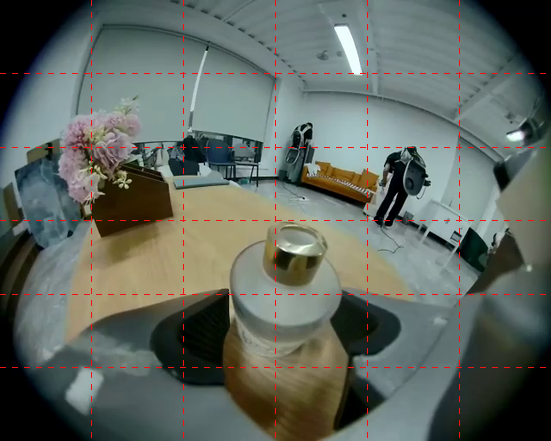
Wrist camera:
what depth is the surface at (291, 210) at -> ~0.36 m.
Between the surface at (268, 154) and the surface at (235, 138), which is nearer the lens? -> The surface at (235, 138).
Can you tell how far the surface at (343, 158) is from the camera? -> ~2.68 m.
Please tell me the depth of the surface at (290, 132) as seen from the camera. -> ~2.93 m.
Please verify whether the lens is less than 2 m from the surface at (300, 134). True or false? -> False.
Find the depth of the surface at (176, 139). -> ~1.49 m.
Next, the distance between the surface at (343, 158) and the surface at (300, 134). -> ~1.15 m.
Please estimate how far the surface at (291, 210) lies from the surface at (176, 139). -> ~2.30 m.
